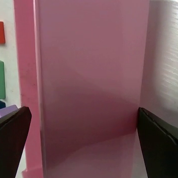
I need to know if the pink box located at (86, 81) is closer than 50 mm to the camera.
no
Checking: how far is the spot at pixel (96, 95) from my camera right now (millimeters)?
122 mm
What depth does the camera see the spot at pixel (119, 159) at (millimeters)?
143 mm
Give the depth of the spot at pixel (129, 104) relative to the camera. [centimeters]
13.5 cm
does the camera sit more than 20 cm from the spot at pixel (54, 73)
no
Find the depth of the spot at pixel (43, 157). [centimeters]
11.8 cm
